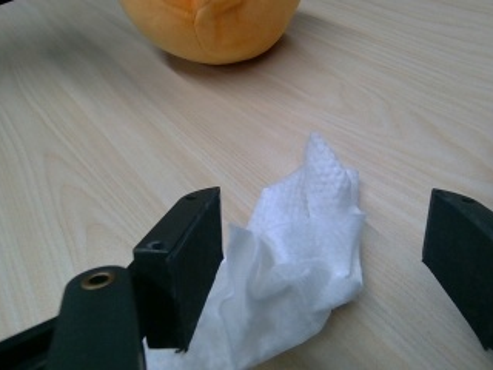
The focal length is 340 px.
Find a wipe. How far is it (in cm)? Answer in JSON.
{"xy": [290, 270], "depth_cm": 12.9}
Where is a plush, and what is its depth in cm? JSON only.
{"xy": [210, 31], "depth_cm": 22.7}
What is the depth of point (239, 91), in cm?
24.8
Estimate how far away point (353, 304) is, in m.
0.140
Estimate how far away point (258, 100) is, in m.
0.238
